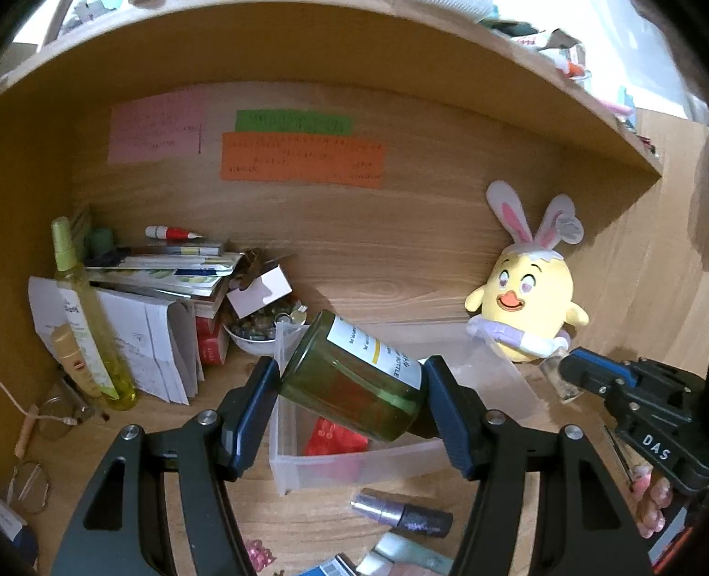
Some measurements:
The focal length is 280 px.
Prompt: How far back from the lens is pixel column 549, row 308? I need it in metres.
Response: 0.328 m.

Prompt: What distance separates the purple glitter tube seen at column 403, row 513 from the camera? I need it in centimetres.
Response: 17.6 cm.

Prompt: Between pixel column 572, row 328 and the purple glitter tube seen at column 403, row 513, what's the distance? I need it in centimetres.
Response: 39.3 cm.

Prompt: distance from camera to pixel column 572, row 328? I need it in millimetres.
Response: 367 mm.

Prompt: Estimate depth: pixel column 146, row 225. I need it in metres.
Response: 0.307 m.

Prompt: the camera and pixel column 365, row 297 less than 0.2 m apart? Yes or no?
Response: No.

